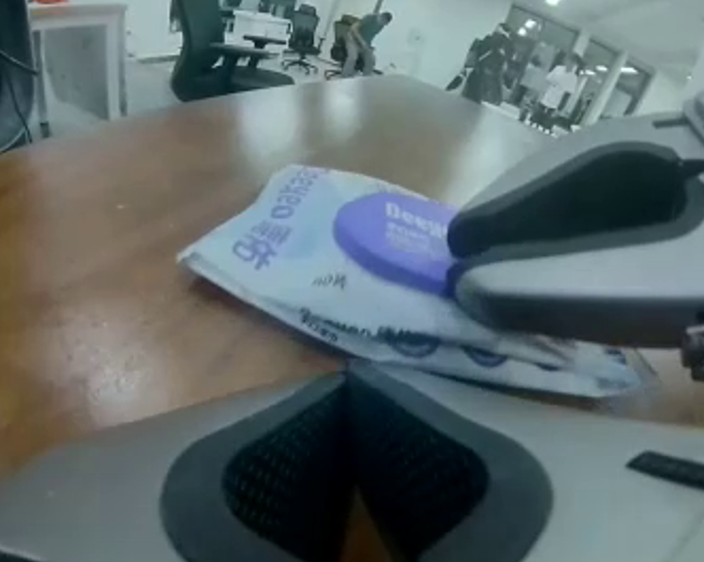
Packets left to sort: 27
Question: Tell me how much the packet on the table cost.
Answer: can't tell from the photo

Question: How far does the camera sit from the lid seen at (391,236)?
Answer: About 12.7 cm

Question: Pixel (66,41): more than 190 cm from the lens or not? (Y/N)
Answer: N

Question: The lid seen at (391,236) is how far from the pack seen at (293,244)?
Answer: About 4.0 cm

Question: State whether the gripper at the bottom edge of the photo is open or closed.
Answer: The gripper is closed, with its tips touching.

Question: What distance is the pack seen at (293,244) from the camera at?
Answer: About 12.9 cm

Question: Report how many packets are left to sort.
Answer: There are 27 packets left to sort.

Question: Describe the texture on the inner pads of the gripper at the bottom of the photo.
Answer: black with a fine dotted texture

